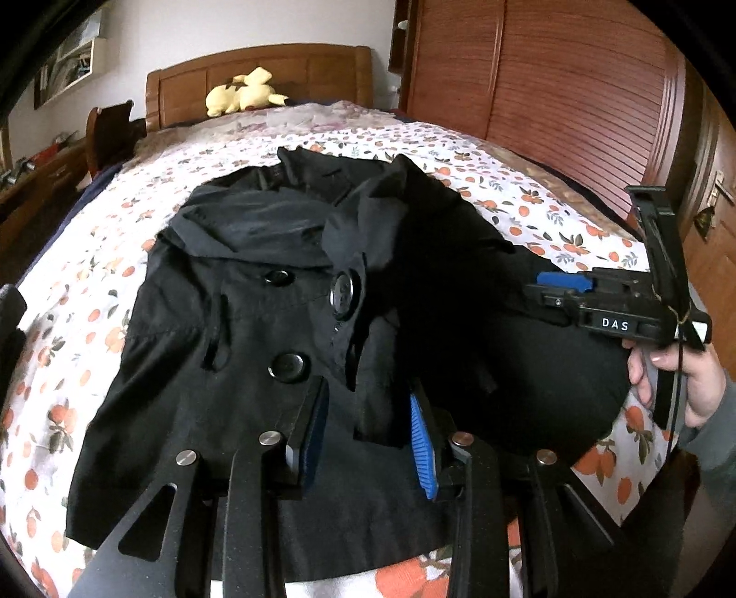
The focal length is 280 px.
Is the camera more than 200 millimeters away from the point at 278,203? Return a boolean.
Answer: True
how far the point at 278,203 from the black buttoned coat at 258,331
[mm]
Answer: 203
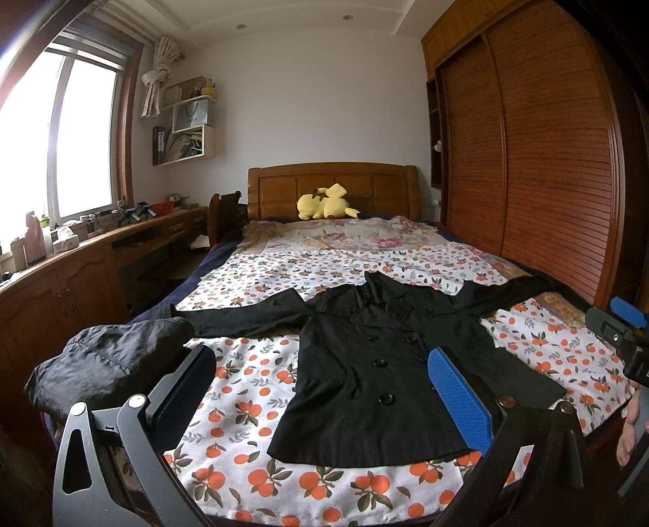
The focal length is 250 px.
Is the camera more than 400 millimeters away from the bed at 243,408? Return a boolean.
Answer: False
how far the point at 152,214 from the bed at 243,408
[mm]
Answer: 1619
